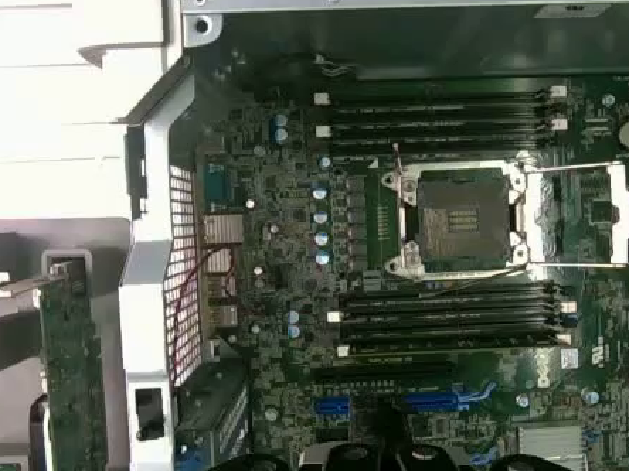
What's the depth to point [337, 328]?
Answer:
0.355 m.
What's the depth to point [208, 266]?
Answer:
0.334 m.
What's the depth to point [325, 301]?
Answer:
0.359 m.
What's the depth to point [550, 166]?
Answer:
0.350 m.
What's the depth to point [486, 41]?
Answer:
0.280 m.
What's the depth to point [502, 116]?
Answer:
0.350 m.
